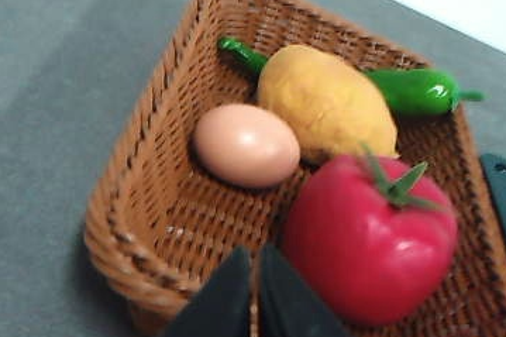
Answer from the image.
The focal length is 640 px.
<question>In this photo, which edge of the green pepper at (x=413, y=90) faces toward the orange-yellow fruit at (x=327, y=106): left or right? Answer in JSON.</question>
<answer>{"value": "left"}</answer>
<question>In Hebrew reading order, which of the green pepper at (x=413, y=90) or the pale pink fruit at (x=244, y=144) would be read last? Answer in JSON.</question>
<answer>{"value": "the pale pink fruit"}</answer>
<question>If a second camera were placed far out along the first camera's view direction, facing back at it, which object would it see as more distant, the green pepper at (x=413, y=90) or the deep-red tomato at (x=371, y=241)? Answer in JSON.</question>
<answer>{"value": "the deep-red tomato"}</answer>
<question>Suppose a depth sensor read the green pepper at (x=413, y=90) as exactly as far away as the deep-red tomato at (x=371, y=241), and the reading for the deep-red tomato at (x=371, y=241) was accurate. Was the reading for the green pepper at (x=413, y=90) too low or too high? Answer in JSON.</question>
<answer>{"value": "too low"}</answer>
<question>If this photo is mirrored horizontally, which side of the orange-yellow fruit at (x=327, y=106) will the pale pink fruit at (x=244, y=144) be on, right or left? Answer in JSON.</question>
<answer>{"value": "right"}</answer>
